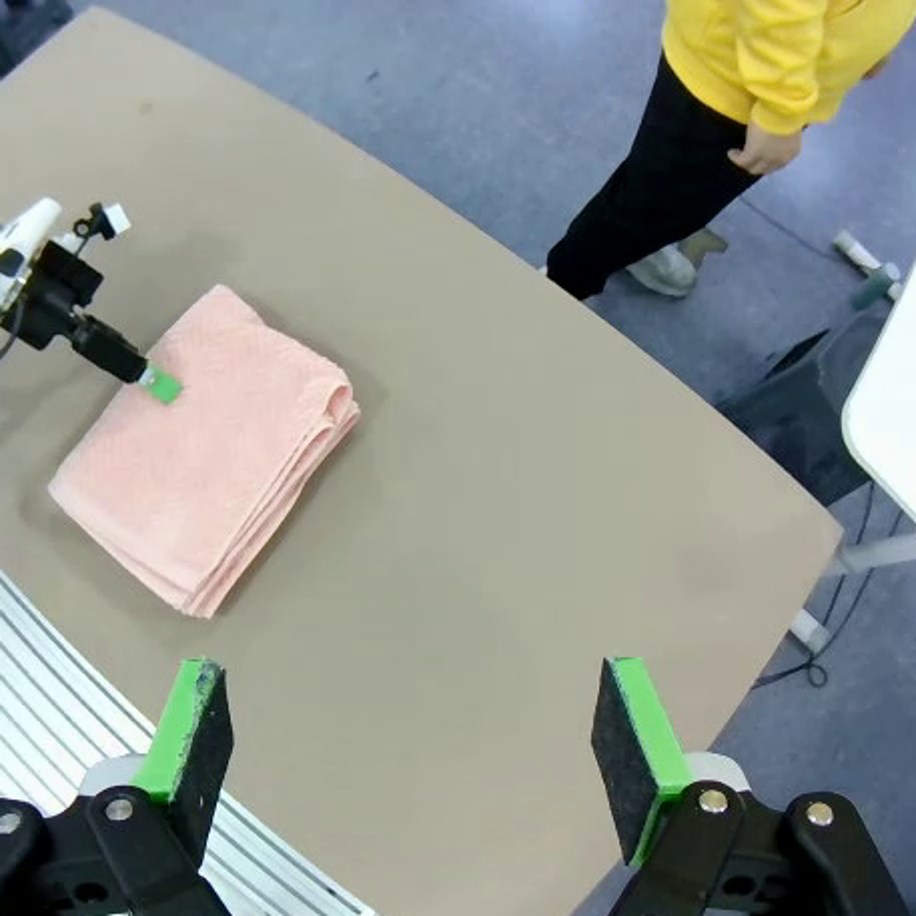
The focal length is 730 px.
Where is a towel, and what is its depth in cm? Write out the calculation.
Location: (181, 486)
Endpoints: (120, 562), (285, 338)
Span in pixels = √((285 − 120)² + (562 − 338)²) = 278 px
Actual span ≈ 25.3 cm
Depth = focal length × actual span ÷ span in pixels = 730 × 25.3 ÷ 278 = 66.4 cm
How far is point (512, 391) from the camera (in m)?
0.70
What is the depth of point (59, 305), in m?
0.56
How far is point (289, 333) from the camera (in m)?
0.72
